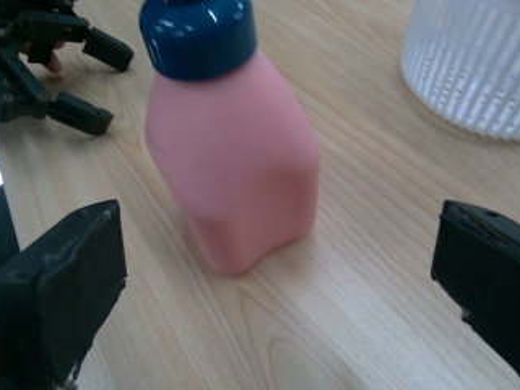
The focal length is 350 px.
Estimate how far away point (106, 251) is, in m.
0.083
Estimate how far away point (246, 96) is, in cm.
12.1
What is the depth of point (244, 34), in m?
0.110
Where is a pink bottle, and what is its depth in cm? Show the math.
Position in the image: (236, 174)
Endpoints: (151, 156), (290, 89)
Size in the image = √((290 - 151)² + (156 - 89)²) = 154 px
Real size ≈ 6.0 cm
Distance from the camera = focal length × real size / size in the image = 350 × 6.0 / 154 = 13.6 cm
